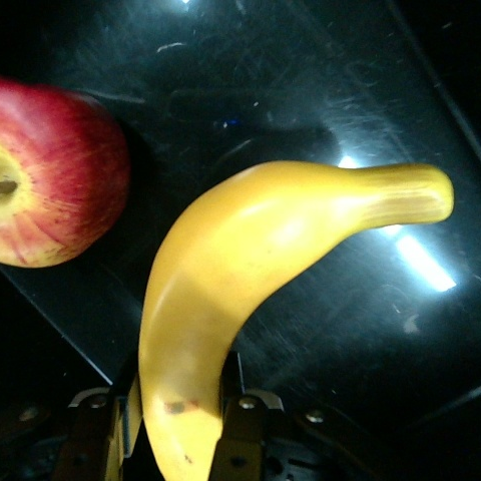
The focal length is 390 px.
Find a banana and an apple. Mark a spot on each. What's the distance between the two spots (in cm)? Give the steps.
Banana: at (223, 302), depth ~ 12.4 cm
Apple: at (18, 170), depth ~ 11.9 cm
Offset across the image ~ 7.5 cm
Depth offset = 12.4 - 11.9 = 0.5 cm
Total distance = sqrt(offset across the image**2 + depth offset**2) = sqrt(7.5**2 + 0.5**2) = 7.5 cm
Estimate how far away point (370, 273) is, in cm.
18.4
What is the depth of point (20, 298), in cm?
20.8
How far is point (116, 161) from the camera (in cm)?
14.0
